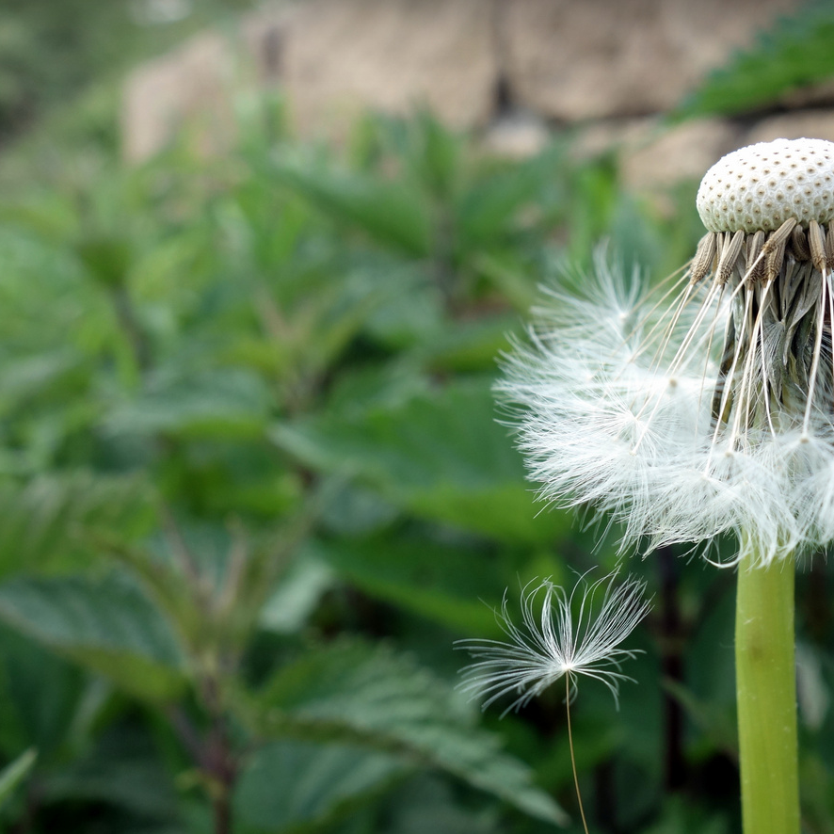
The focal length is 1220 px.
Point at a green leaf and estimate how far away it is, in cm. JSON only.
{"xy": [392, 719], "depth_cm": 14.8}
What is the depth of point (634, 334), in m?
0.113
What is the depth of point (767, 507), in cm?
8.8
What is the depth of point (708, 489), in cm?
9.2
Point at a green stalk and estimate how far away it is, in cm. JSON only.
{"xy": [770, 774], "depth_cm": 9.2}
